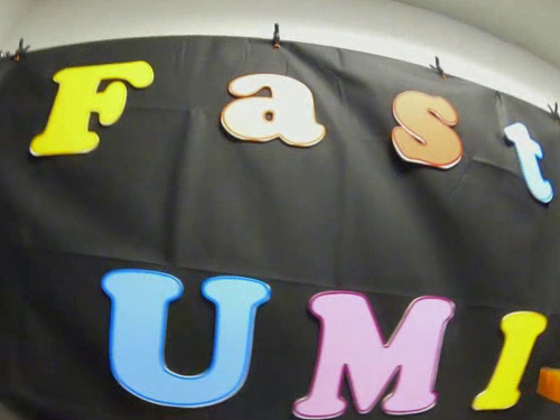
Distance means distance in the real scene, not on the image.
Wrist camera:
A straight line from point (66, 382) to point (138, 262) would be 32.9cm long.
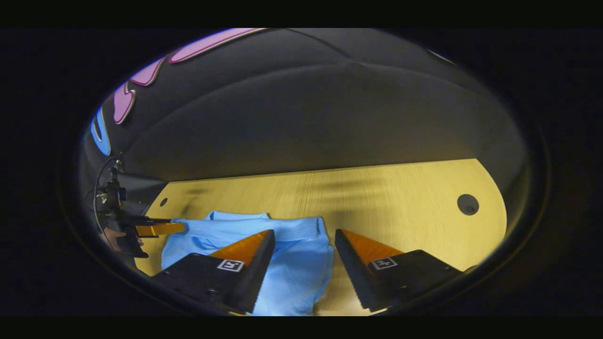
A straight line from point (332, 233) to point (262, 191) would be 17.3cm long.
